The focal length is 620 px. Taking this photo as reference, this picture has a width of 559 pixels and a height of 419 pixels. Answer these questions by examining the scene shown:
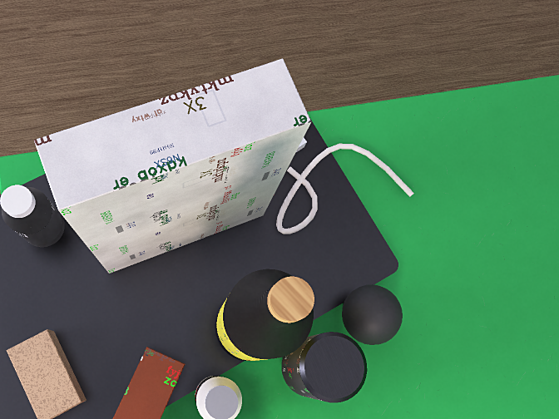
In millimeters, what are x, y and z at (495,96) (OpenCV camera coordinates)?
(285, -150, 830)

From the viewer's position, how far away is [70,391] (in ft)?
2.053

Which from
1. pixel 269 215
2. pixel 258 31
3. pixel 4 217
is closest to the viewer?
pixel 4 217

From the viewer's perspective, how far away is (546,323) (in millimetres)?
762

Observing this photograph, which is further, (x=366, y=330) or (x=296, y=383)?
(x=366, y=330)

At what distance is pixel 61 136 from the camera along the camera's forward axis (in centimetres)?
42.7

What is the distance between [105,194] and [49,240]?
0.950ft

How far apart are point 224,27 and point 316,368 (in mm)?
1132

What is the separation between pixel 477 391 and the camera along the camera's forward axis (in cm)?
72.8

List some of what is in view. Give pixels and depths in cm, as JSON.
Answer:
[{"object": "box", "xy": [176, 165], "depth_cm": 43.5}, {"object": "ball", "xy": [372, 314], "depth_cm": 66.3}]

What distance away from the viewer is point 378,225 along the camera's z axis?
0.761 metres

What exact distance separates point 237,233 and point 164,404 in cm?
21.1

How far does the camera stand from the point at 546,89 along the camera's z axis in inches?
33.24

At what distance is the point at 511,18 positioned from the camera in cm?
165.8

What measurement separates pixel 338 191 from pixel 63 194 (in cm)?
40.9

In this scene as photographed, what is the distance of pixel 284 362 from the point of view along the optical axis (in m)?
0.675

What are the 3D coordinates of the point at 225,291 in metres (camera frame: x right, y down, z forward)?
(-0.062, 0.095, 0.711)
